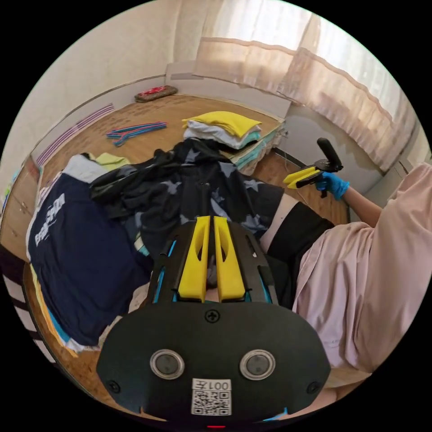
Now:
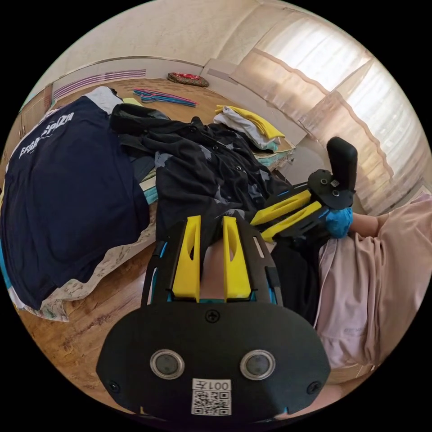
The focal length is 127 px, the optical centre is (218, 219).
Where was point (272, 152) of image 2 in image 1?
[256, 141]
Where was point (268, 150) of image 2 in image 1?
[250, 143]
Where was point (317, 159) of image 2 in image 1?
[311, 124]
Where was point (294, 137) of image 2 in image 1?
[280, 110]
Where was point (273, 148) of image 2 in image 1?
[254, 138]
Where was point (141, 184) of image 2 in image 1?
[135, 244]
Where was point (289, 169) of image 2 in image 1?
[286, 143]
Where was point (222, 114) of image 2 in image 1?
[188, 128]
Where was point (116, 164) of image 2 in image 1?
[112, 235]
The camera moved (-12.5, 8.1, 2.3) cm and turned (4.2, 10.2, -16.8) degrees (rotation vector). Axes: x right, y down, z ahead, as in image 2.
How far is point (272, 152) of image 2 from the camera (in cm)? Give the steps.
Match in image 1: (256, 141)
Lens distortion: too large to triangulate
Depth by eye ~ 71.4 cm
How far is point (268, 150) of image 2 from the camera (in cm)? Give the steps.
Match in image 1: (250, 143)
Lens distortion: too large to triangulate
Depth by eye ~ 69.4 cm
